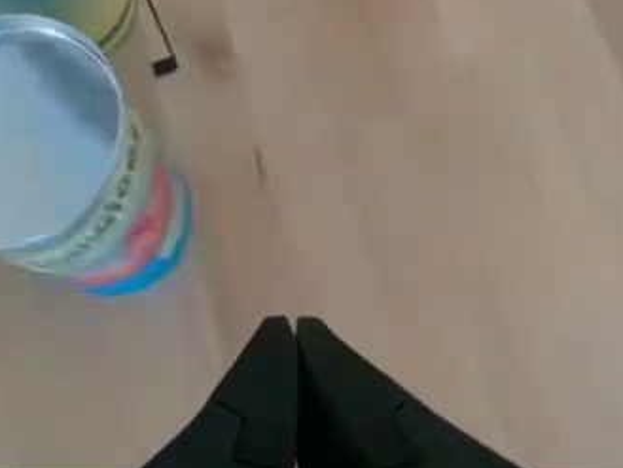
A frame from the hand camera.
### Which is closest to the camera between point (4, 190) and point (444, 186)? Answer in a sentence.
Point (4, 190) sits closer.

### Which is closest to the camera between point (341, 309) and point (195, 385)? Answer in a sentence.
Point (195, 385) sits closer.

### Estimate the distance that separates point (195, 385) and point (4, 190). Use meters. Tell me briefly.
~0.112 metres

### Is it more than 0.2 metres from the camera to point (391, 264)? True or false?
true

